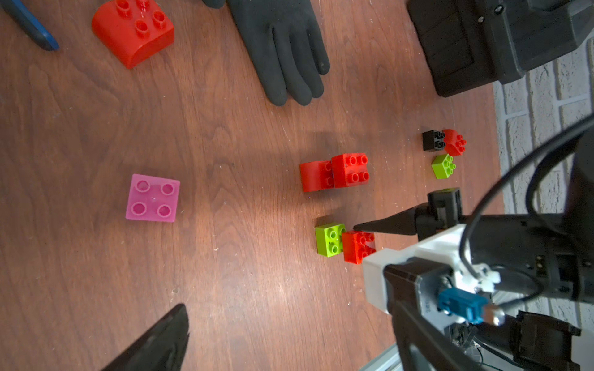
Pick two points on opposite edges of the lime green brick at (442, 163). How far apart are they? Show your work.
True span ~ 4.2 cm
Endpoints: (440, 155), (447, 177)
Span in pixels = sqrt((447 - 440)**2 + (177 - 155)**2) = 23 px
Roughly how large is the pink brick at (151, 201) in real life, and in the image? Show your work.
True span ~ 3.2 cm
Endpoints: (149, 220), (156, 177)
Span in pixels = sqrt((156 - 149)**2 + (220 - 177)**2) = 44 px
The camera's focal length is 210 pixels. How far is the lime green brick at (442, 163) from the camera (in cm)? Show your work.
Depth = focal length * true span / span in pixels = 210 * 4.2 / 23 = 38.3 cm
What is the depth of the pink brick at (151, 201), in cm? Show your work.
Depth = focal length * true span / span in pixels = 210 * 3.2 / 44 = 15.3 cm
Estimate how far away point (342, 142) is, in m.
0.29
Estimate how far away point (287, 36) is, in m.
0.22
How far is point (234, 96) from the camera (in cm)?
21.4
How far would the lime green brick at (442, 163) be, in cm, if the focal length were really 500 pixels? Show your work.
Depth = focal length * true span / span in pixels = 500 * 4.2 / 23 = 91.3 cm
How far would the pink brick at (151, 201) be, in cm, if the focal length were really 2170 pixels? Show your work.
Depth = focal length * true span / span in pixels = 2170 * 3.2 / 44 = 157.8 cm
